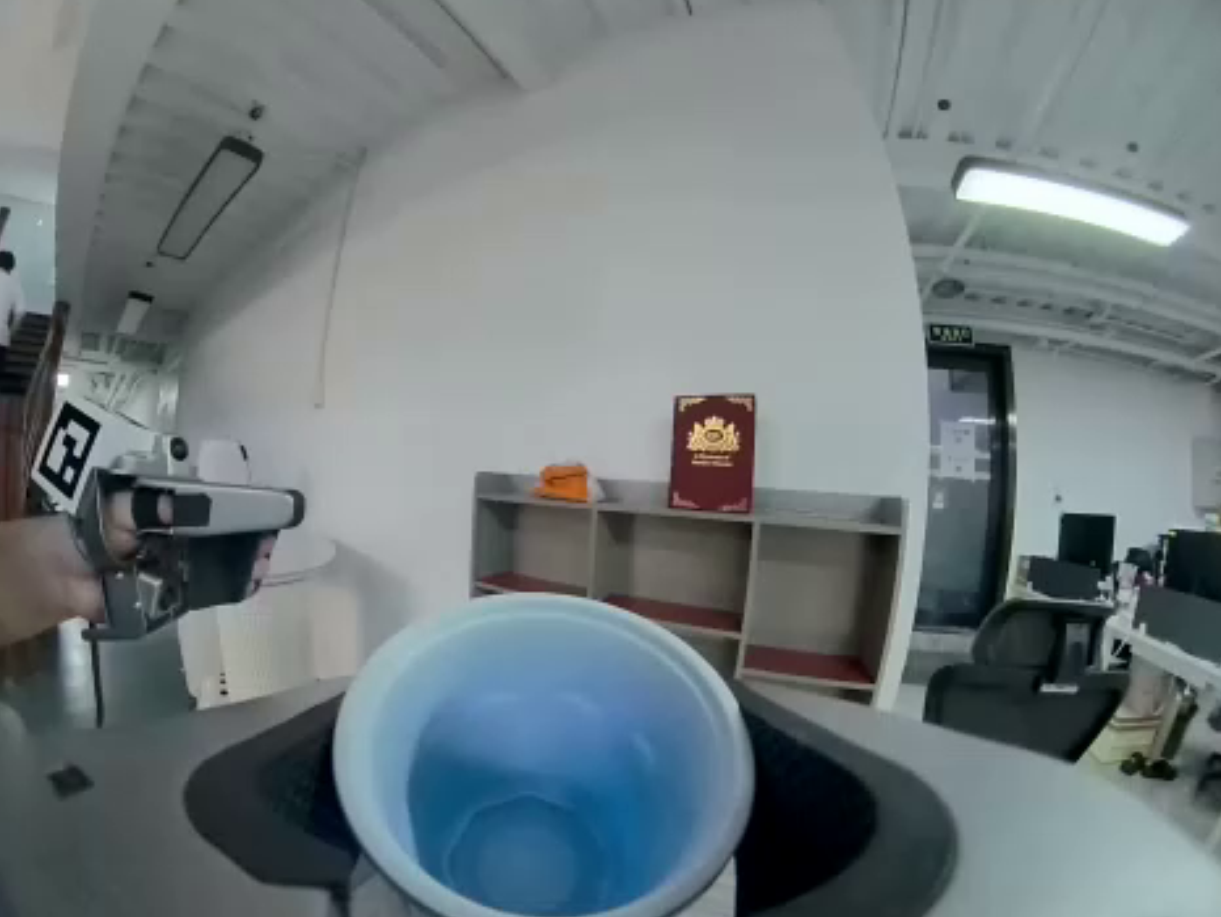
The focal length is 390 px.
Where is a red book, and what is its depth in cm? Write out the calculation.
Pixel: (713, 454)
Opposite edges: (710, 509), (715, 396)
Span in the image = sqrt((715 - 710)^2 + (509 - 396)^2) = 113 px
Physical span ≈ 21.7 cm
Depth = focal length * physical span / span in the image = 390 * 21.7 / 113 = 74.9 cm
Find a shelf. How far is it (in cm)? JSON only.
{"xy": [685, 559], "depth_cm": 84.3}
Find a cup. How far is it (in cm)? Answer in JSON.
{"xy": [543, 761], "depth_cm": 10.0}
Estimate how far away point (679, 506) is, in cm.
75.5
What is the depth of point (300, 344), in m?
1.61
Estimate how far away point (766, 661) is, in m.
0.69
